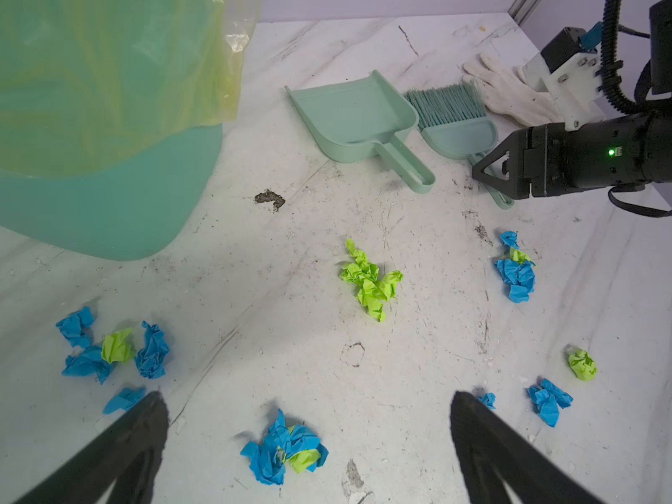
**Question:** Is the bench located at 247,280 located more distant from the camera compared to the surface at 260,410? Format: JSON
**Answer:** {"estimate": true}

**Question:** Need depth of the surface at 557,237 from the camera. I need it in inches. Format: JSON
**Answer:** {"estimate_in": 15}

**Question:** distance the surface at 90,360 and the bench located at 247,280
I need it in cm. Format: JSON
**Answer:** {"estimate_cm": 13}

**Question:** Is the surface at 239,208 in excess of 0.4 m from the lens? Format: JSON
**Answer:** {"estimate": false}

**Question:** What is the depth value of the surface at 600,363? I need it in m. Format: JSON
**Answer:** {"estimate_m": 0.33}

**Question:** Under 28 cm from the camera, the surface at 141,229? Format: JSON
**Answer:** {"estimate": true}

